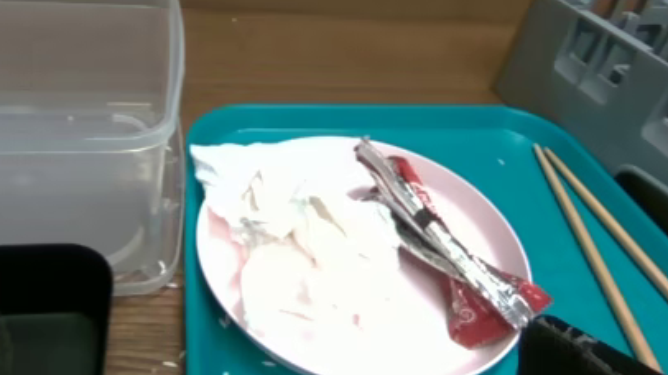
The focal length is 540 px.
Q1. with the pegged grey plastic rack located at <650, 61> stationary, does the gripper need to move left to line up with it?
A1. no

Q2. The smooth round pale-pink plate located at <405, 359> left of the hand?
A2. no

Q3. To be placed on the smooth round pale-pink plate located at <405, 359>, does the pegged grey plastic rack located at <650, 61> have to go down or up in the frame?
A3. down

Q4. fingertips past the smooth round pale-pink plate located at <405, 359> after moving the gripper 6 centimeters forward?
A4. no

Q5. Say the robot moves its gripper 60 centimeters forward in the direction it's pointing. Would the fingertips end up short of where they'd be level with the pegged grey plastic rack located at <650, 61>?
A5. no

